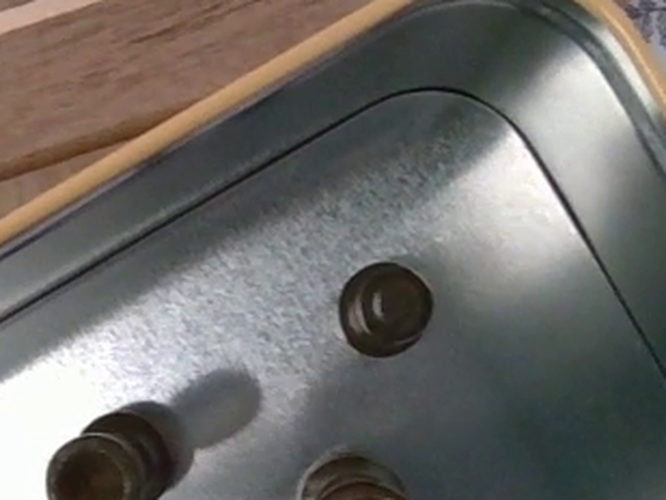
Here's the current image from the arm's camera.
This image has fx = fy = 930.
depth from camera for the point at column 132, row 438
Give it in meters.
0.143
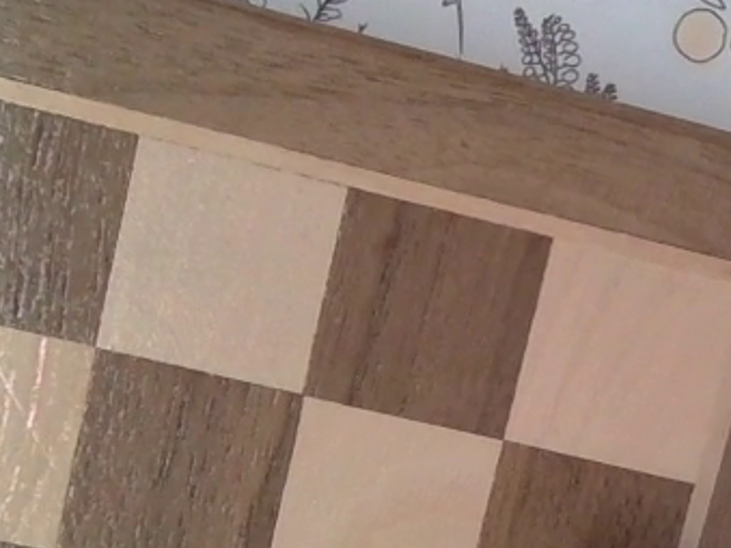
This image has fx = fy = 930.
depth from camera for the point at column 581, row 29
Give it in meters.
0.158
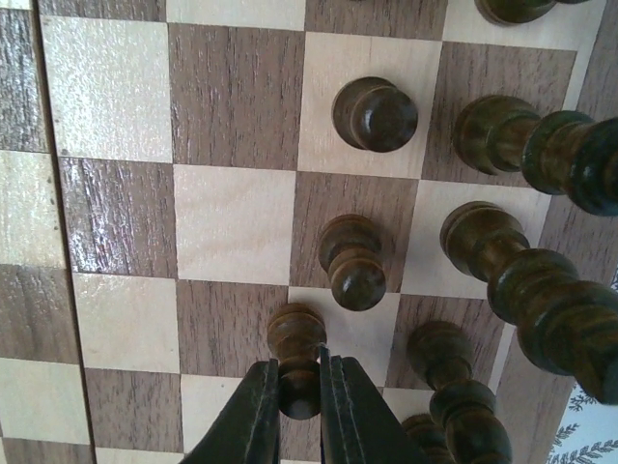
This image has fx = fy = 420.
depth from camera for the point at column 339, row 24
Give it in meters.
0.089
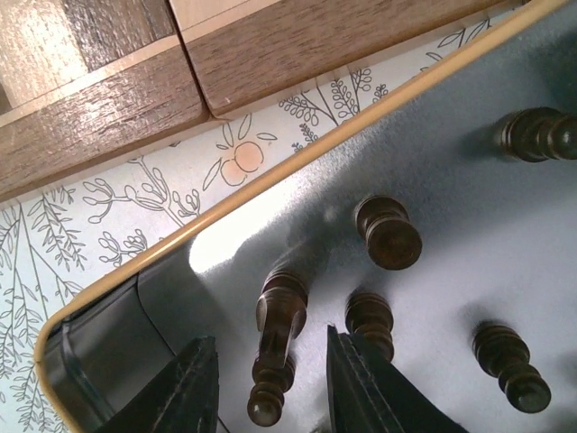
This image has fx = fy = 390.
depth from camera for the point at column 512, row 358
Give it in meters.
0.121
